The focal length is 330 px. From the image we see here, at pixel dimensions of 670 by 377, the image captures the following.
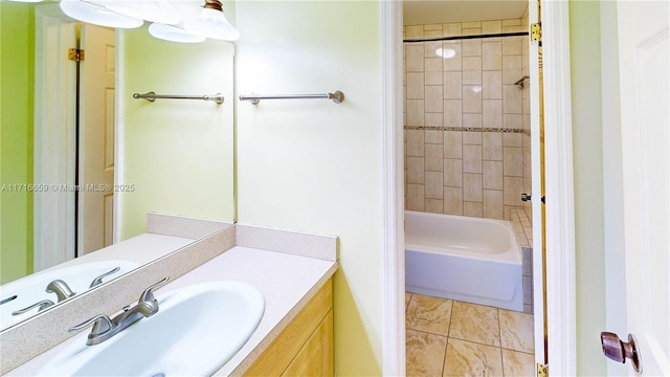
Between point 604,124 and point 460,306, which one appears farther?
point 460,306

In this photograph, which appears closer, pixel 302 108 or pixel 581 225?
pixel 581 225

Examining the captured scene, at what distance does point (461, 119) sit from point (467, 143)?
0.26 meters

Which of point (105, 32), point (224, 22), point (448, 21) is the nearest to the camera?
point (105, 32)

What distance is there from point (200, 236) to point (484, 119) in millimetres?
3032

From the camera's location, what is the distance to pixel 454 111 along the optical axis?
349cm

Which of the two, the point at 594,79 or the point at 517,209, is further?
the point at 517,209

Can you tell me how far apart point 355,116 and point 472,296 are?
195cm

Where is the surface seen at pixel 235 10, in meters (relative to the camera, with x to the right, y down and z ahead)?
(-0.47, -0.83, 1.54)

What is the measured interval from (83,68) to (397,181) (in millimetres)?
1102

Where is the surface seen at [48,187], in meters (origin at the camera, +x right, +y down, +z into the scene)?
(-0.78, 0.00, 0.89)

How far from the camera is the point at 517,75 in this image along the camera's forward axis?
3.21 m

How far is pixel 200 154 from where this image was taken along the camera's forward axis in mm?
1498

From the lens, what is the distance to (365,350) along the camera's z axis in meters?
1.39

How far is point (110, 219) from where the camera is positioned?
1.08 m

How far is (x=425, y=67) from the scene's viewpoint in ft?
11.6

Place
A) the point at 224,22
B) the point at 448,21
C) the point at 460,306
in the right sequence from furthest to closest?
the point at 448,21 → the point at 460,306 → the point at 224,22

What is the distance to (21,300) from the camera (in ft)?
2.68

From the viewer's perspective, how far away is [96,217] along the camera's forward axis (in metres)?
1.04

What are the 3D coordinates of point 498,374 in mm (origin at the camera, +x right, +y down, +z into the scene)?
(914, 1037, 1831)

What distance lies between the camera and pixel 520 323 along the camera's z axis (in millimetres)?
2314

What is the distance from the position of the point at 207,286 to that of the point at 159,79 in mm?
844

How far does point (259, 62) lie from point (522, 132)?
2817mm
